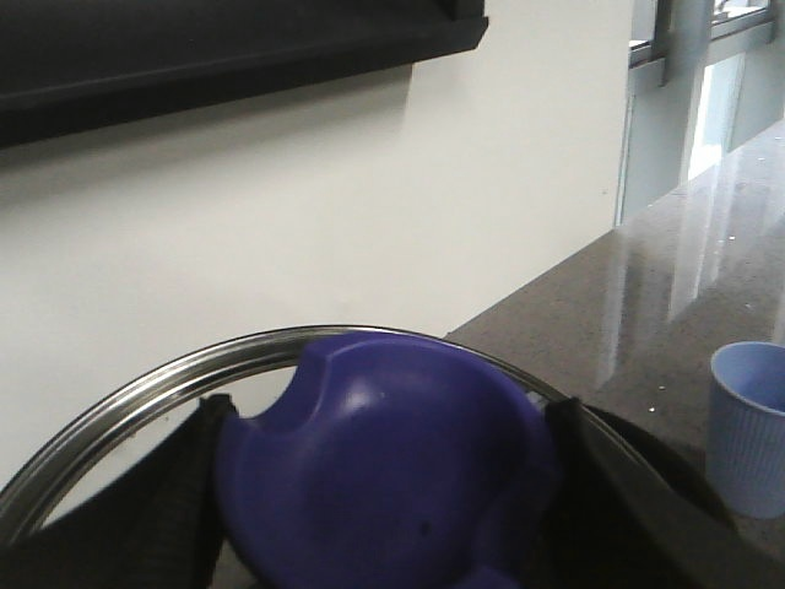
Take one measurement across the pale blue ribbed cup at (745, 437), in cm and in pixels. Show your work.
Physical size ≈ 12.2 cm
Opposite edges: (745, 341), (745, 514)
Size in pixels = 514 − 341 = 173 px
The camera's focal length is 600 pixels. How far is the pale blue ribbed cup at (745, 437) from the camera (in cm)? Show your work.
Depth = focal length × physical size ÷ size in pixels = 600 × 12.2 ÷ 173 = 42.3 cm
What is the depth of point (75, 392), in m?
0.382
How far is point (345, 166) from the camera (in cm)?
47.8
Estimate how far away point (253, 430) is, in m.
0.105
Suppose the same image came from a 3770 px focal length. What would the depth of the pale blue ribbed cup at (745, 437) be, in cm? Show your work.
Depth = focal length × physical size ÷ size in pixels = 3770 × 12.2 ÷ 173 = 265.9 cm
